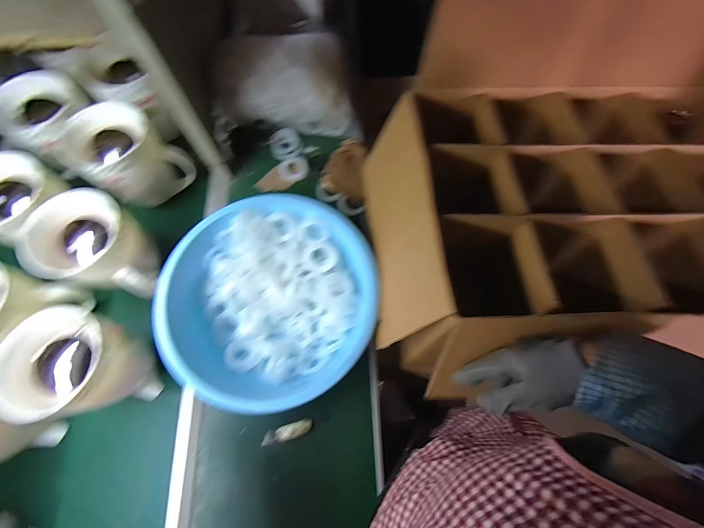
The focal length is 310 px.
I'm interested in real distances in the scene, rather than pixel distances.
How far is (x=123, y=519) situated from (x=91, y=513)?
0.056 metres

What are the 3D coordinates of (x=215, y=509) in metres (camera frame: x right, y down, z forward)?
(-0.240, 0.433, 0.551)

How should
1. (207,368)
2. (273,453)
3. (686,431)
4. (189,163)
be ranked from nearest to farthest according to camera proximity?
(686,431) < (207,368) < (273,453) < (189,163)

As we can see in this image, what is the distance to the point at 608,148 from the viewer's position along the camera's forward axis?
483mm

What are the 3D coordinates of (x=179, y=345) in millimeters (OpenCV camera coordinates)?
(-283, 134, 514)

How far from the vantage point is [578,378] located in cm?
30.4

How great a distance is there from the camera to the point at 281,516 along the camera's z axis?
0.559 m

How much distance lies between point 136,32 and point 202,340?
48.0 centimetres

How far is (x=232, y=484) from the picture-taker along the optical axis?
22.31 inches

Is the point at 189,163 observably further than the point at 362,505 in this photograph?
Yes

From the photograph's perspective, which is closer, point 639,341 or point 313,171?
point 639,341

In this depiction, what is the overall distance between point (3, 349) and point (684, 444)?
2.618 ft

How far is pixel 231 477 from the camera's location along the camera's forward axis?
57.0cm

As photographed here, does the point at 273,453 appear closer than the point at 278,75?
Yes

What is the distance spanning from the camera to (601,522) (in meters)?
0.188

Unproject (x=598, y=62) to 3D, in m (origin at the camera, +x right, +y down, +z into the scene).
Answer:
(0.424, -0.347, 0.538)

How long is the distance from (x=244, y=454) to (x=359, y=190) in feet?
1.943

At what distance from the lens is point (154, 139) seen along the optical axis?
644 mm

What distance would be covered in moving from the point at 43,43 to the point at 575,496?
0.879 m

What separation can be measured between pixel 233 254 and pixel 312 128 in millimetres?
399

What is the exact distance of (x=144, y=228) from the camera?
65.6 cm

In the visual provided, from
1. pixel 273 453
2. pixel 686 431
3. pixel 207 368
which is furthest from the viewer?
pixel 273 453

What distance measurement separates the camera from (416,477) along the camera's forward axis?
0.387m
